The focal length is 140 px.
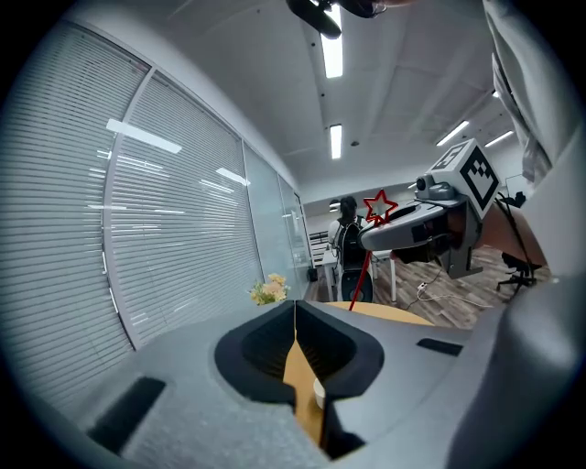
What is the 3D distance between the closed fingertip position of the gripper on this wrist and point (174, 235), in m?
0.727

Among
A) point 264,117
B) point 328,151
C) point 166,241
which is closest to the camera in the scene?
point 166,241

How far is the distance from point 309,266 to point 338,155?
105.53 inches

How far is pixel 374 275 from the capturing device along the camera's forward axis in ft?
7.989

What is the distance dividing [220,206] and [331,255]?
1.751m

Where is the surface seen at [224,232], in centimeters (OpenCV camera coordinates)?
(-47.6, -0.8, 91.2)

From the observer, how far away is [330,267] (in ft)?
6.097

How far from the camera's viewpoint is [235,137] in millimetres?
1234

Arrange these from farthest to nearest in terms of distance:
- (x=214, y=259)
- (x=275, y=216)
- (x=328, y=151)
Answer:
1. (x=328, y=151)
2. (x=275, y=216)
3. (x=214, y=259)

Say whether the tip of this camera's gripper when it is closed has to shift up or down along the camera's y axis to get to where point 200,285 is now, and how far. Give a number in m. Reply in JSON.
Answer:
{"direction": "down", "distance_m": 0.223}

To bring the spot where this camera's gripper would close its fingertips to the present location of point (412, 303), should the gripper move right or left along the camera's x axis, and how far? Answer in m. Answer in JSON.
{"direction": "right", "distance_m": 1.539}

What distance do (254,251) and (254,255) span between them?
0.112 feet

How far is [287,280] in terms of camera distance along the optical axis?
5.978ft

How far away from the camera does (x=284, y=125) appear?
238.4 centimetres

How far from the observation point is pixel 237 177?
117.8cm

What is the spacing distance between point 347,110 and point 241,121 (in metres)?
2.303

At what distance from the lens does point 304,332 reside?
0.299 feet

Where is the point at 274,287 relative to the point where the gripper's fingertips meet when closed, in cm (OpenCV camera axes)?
(-8.6, 17.5, 45.0)

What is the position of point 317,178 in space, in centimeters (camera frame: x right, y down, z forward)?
(72.0, -162.4, 386.6)

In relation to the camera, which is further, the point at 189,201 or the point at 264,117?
the point at 264,117

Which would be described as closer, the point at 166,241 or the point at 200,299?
the point at 166,241

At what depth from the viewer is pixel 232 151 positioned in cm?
114.5

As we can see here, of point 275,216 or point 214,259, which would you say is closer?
point 214,259

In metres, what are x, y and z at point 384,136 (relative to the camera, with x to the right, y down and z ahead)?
(2.516, -2.661, 2.942)

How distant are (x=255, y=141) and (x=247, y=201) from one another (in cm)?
102.4

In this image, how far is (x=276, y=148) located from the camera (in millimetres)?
2504

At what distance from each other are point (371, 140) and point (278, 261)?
402.7 cm
